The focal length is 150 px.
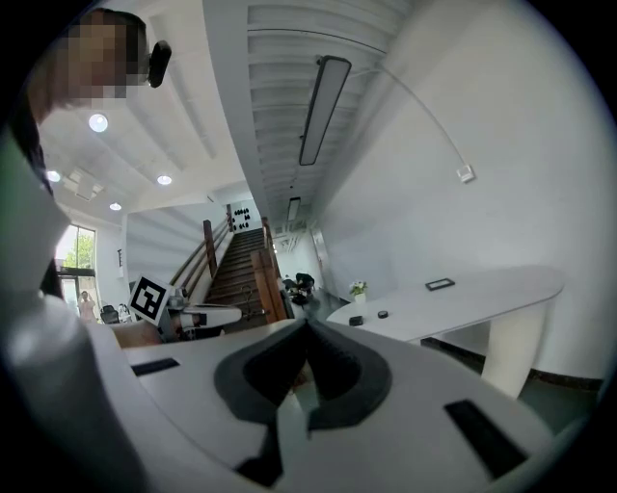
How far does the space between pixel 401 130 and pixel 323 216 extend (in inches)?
92.70

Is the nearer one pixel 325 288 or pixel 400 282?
pixel 400 282

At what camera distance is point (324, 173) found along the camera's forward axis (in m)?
2.586

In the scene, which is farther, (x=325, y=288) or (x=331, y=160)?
(x=325, y=288)

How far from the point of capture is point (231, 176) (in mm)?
5070

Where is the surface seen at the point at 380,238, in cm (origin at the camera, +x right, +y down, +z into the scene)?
(82.0, -9.6, 160.1)

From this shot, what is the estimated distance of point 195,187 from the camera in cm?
473.0

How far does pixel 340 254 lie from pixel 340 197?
1.081 metres

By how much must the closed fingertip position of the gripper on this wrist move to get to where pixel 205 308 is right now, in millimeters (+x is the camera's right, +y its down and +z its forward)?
(-181, 59, 110)

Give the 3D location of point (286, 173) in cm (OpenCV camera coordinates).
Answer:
(-40.0, -124.8, 231.6)

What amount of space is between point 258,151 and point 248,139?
0.532 m

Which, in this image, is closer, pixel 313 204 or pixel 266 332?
pixel 266 332

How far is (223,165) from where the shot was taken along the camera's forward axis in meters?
4.584

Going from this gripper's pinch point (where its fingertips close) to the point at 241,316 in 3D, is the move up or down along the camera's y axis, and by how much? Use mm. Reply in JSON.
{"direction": "down", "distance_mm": 80}

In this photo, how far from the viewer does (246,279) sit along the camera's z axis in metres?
2.650

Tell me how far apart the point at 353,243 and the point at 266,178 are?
179.9 centimetres

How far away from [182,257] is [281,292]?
1.818m

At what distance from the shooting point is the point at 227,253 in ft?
11.892

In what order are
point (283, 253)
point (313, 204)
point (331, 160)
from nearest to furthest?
point (331, 160) < point (313, 204) < point (283, 253)

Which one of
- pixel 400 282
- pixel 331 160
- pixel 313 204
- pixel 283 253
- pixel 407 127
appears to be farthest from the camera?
pixel 283 253

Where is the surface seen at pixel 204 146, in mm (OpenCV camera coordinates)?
(-3605, -3422, 3740)

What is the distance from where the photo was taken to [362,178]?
5.322 feet

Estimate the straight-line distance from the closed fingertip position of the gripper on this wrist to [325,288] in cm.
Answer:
444.3

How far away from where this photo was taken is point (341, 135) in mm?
1708

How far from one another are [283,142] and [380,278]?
7.111 ft

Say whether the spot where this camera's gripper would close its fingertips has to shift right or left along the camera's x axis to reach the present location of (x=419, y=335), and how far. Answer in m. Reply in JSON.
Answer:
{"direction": "right", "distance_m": 0.380}

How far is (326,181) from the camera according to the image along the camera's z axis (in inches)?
103.11
